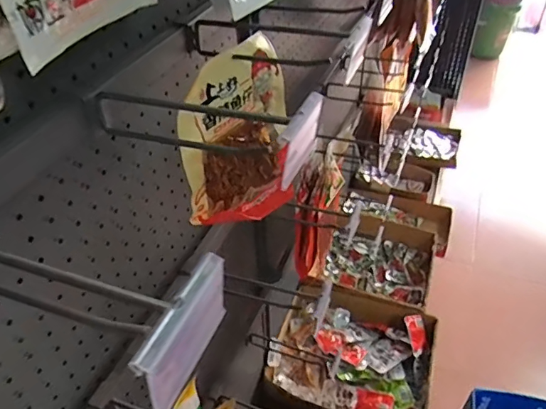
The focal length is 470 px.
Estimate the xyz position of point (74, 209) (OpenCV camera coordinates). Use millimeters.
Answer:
(-186, 4, 445)

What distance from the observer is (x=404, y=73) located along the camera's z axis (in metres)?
1.246

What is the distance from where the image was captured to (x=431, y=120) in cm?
216.3

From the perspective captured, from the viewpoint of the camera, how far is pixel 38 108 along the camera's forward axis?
37.9 centimetres

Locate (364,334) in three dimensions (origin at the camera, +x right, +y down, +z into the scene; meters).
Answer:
(0.260, 0.369, 1.349)

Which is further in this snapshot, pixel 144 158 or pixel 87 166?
pixel 144 158

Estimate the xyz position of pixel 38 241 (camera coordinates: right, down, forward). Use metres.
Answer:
(-0.203, 0.032, 0.410)

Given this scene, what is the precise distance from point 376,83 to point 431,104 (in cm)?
108.5

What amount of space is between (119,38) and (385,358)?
43.70 inches

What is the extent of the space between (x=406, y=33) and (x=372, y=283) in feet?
2.573

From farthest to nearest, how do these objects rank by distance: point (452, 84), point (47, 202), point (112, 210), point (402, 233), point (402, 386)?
1. point (452, 84)
2. point (402, 233)
3. point (402, 386)
4. point (112, 210)
5. point (47, 202)

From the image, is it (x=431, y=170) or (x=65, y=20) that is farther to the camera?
(x=431, y=170)

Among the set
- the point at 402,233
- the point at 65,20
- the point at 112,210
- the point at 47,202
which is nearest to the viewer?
the point at 65,20

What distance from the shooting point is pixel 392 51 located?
4.020 ft

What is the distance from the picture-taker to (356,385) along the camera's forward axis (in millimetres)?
1235

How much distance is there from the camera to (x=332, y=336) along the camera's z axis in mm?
1323

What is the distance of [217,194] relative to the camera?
1.935 feet

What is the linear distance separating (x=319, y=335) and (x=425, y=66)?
4.105 ft

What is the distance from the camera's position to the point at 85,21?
346 millimetres

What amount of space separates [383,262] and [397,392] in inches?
18.81

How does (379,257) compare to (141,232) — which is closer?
(141,232)

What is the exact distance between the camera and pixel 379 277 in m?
1.557

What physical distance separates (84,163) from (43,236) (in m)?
0.076
